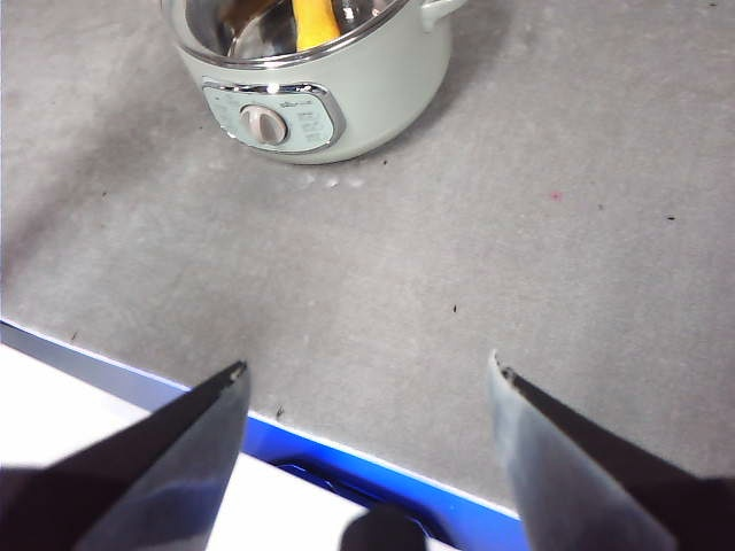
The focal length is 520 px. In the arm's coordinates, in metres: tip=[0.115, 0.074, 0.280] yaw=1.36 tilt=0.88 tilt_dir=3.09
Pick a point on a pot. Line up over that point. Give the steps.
Pot: pixel (310, 79)
Spot straight below the gripper: (446, 500)
Gap right in the image: about -0.077 m
Gap up in the image: about 0.280 m
Image right, in the arm's axes = (cos(yaw), sin(yaw)) = (cos(1.36), sin(1.36)) = (0.209, 0.978)
Image up, in the arm's axes = (-sin(yaw), cos(yaw)) = (-0.978, 0.209)
Move = gap right * image right + gap up * image up = -0.077 * (0.209, 0.978) + 0.280 * (-0.978, 0.209) = (-0.290, -0.017) m
Target = tip + move = (0.115, 0.074) + (-0.290, -0.017) = (-0.175, 0.057) m
Length of the move = sqrt((-0.290)^2 + (-0.017)^2) = 0.290 m
Lined up to begin with (within 0.02 m)? 0.290 >= 0.02, so no
